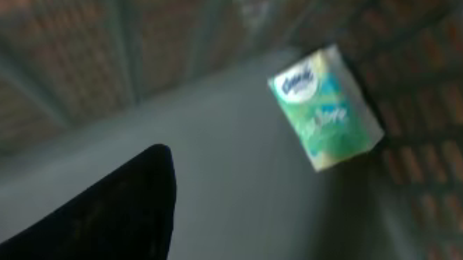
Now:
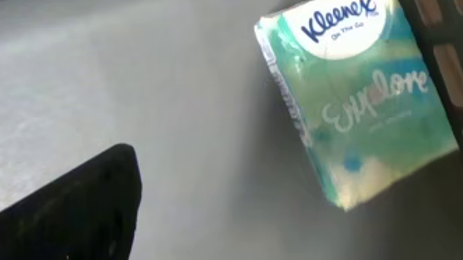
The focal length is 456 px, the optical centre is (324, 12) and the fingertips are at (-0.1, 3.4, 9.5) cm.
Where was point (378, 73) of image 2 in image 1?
[318, 110]
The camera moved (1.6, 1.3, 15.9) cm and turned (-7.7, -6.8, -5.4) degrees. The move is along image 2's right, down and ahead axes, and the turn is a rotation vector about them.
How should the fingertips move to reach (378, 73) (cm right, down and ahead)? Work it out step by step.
In image 1: (318, 110)
Lens distortion: too large to triangulate
Depth by eye ≈ 16.9 cm
Right of the camera = (x − centre x) × depth / focal length = (378 − 324) × 16.9 / 456 = 2.0 cm
Down from the camera = (y − centre y) × depth / focal length = (73 − 12) × 16.9 / 456 = 2.3 cm
From the fingertips = (right, down, depth) − fingertips = (2.0, 2.3, 16.9) − (-0.1, 3.4, 9.5) = (2.1, -1.1, 7.4) cm
Would closing now pinch that exact spot? no
